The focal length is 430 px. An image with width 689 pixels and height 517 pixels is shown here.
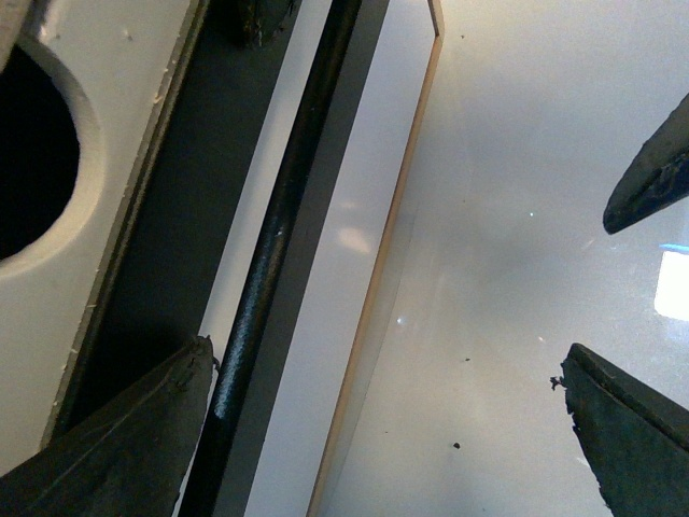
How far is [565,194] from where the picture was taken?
227mm

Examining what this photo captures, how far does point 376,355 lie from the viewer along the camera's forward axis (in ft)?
0.80

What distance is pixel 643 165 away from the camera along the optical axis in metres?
0.10

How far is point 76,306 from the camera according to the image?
0.266 ft

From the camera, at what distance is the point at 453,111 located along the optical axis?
26.1 cm

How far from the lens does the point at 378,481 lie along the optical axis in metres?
0.23

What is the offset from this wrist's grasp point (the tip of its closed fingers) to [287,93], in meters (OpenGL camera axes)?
(-0.025, 0.069, -0.018)

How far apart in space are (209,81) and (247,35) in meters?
0.02

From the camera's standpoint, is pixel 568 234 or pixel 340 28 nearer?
pixel 340 28

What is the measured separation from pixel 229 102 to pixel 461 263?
0.17 metres

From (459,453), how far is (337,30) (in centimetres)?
20.3

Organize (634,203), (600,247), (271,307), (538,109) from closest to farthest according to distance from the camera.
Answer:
(271,307) → (634,203) → (600,247) → (538,109)

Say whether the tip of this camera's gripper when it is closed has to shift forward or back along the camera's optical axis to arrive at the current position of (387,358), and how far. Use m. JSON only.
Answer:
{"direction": "forward", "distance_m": 0.139}

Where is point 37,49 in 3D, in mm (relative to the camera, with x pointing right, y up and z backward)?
(-49, 34, -67)

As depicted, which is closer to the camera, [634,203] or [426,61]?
[634,203]

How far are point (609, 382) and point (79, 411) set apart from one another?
103 mm

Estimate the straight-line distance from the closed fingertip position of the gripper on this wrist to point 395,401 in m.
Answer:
0.14

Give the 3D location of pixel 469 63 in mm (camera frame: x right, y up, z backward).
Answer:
(78, 125, -264)

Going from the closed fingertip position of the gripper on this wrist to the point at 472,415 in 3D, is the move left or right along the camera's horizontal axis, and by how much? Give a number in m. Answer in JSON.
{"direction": "right", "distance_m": 0.057}

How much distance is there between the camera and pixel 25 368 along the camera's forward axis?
0.07m

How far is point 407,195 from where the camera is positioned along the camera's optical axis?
0.26m

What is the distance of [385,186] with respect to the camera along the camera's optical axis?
9.15 inches

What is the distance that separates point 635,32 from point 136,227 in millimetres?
277

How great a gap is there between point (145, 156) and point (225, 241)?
3.0 centimetres

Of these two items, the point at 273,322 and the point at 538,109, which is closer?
the point at 273,322

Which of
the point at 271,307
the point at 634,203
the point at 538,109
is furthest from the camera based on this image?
the point at 538,109

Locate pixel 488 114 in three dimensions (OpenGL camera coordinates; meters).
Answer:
(0.085, 0.088, -0.252)
